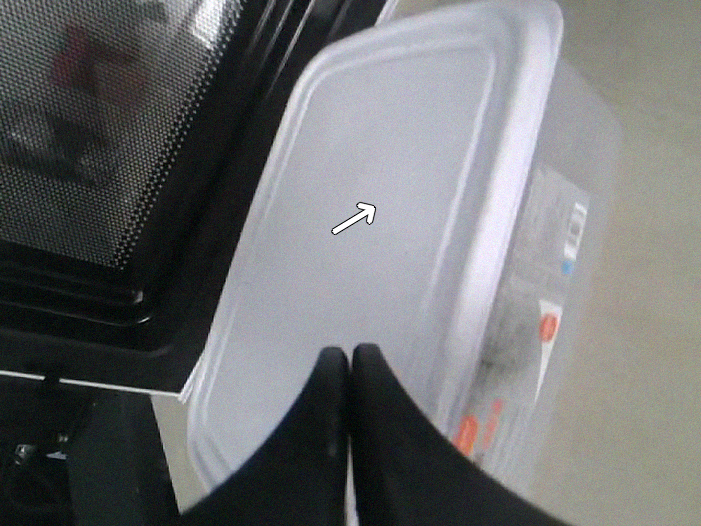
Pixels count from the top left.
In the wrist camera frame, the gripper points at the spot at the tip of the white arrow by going up.
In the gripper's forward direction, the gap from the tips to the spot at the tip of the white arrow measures 70 millimeters.
